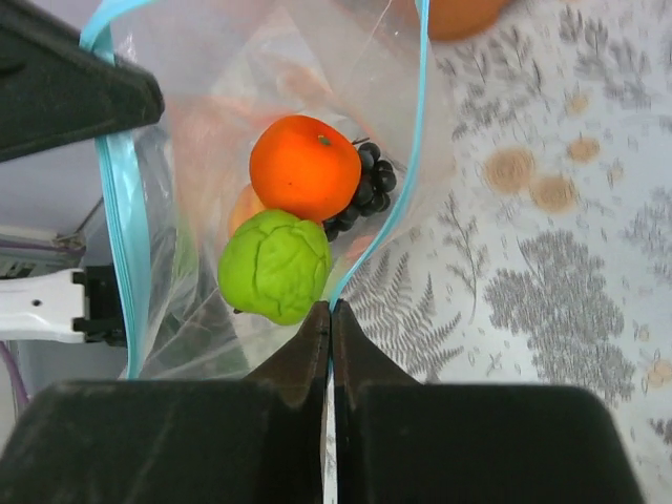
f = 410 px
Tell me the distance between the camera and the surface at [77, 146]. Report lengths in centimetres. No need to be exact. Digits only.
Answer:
61
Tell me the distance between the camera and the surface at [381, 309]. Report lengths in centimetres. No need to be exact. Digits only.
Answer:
39
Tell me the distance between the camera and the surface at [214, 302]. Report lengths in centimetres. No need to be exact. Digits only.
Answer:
51
